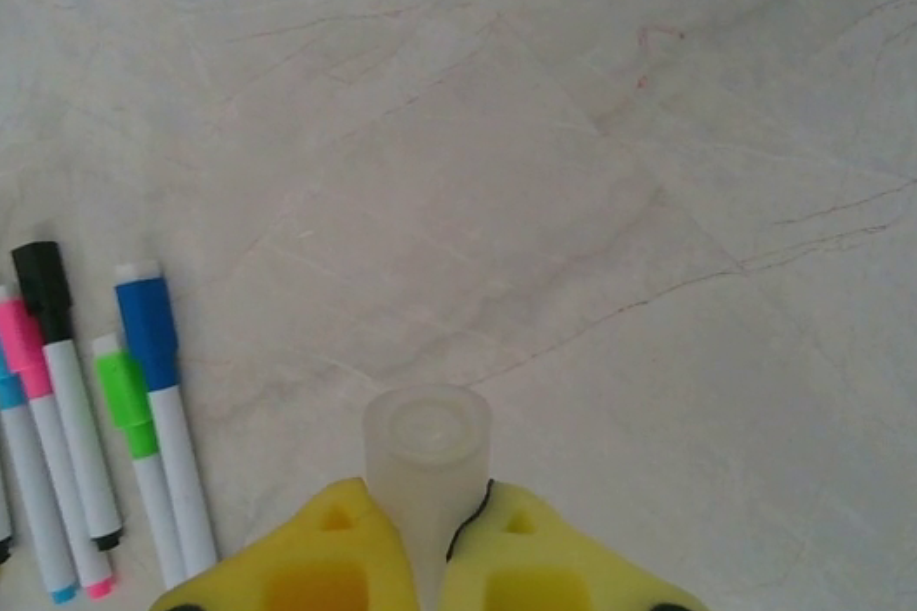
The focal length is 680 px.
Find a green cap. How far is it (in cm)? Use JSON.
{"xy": [117, 368], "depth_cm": 21.7}
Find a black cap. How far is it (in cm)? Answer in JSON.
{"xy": [39, 268], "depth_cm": 22.9}
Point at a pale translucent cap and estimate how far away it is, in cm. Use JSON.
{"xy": [426, 429], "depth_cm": 8.1}
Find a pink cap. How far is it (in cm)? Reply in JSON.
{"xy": [19, 337], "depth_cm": 23.2}
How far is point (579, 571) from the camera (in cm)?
6.8
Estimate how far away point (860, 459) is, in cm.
14.9
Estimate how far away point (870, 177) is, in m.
0.144
